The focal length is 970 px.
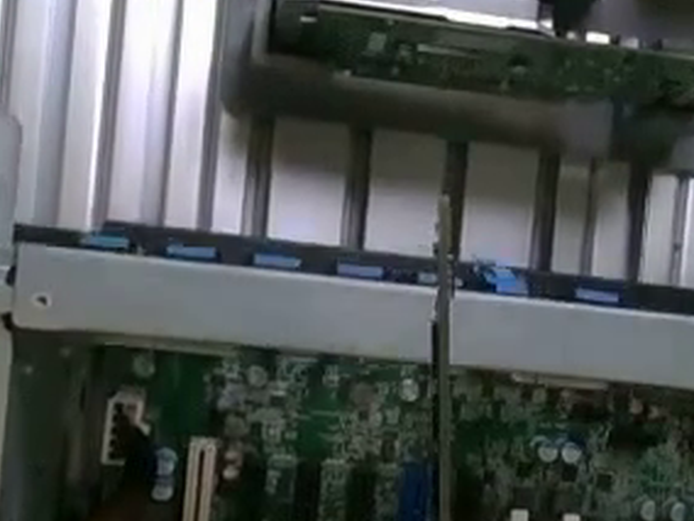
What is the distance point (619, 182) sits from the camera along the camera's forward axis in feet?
1.332

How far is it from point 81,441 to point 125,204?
0.094 meters

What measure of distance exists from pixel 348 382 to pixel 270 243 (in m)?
0.060

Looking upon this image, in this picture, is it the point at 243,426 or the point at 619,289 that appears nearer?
the point at 243,426

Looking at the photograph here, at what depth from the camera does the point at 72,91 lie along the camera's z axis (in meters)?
0.374

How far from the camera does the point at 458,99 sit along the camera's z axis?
38.4 centimetres

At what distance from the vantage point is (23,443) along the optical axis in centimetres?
22.9

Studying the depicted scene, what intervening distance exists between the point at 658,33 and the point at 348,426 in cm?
20.7

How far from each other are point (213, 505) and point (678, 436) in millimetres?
187

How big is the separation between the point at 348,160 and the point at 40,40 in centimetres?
12.6

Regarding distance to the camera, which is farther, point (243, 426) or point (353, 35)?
point (243, 426)

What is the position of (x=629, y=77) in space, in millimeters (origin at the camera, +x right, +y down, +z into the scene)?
(98, -63, 339)

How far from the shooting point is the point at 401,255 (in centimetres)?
37.8

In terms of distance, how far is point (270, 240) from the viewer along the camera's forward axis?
366 mm

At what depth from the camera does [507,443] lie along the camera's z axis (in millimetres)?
372

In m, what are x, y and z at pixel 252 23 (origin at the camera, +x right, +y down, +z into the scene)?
(-0.036, -0.091, 0.380)

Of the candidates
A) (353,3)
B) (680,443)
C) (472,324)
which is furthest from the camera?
(680,443)

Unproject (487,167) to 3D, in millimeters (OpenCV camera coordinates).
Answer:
(58, -37, 398)

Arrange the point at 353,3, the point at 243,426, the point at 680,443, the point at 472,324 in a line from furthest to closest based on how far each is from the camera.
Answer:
the point at 680,443
the point at 243,426
the point at 353,3
the point at 472,324

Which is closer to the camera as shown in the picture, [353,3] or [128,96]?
[353,3]

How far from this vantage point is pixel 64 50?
375 millimetres

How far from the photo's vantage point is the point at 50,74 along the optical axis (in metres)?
0.373

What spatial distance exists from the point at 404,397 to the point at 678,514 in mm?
120
